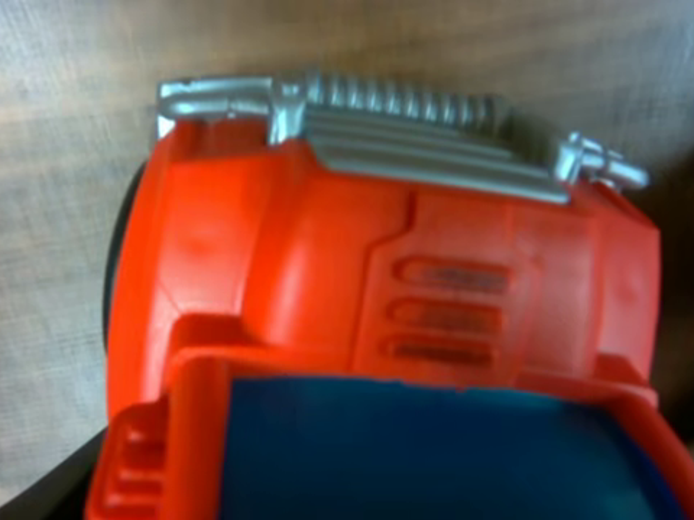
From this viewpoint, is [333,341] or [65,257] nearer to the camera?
[333,341]

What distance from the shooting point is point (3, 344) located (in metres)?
0.09

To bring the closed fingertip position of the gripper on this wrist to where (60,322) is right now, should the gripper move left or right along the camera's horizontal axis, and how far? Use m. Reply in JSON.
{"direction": "left", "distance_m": 0.047}

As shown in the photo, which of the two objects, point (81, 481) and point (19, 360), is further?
point (19, 360)

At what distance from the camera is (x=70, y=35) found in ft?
0.21

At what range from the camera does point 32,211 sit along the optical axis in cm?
7.5

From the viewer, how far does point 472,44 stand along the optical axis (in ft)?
0.24

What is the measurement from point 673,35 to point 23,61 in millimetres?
100

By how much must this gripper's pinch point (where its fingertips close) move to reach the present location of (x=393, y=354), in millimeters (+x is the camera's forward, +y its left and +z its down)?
(-39, -12, -23)

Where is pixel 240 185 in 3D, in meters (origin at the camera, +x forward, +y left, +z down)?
(0.056, 0.013, -0.009)

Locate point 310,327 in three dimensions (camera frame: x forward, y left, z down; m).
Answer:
(0.054, 0.004, 0.008)

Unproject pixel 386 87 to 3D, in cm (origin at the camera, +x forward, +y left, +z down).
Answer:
(7.3, -0.6, -2.7)

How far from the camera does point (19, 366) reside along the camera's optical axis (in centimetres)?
8.7

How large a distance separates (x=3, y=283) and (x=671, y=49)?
120 millimetres

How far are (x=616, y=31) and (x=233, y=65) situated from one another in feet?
0.20

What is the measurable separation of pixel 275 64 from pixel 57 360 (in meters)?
0.07

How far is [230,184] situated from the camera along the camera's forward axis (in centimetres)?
5.6

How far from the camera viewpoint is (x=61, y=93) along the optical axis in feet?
0.22

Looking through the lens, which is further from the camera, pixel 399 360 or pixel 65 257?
pixel 65 257

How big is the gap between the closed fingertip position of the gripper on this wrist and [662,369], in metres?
0.08

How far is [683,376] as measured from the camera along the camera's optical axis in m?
0.11

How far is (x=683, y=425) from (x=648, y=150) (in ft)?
0.24

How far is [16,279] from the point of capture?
3.14 inches

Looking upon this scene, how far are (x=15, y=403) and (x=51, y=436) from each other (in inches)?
0.42
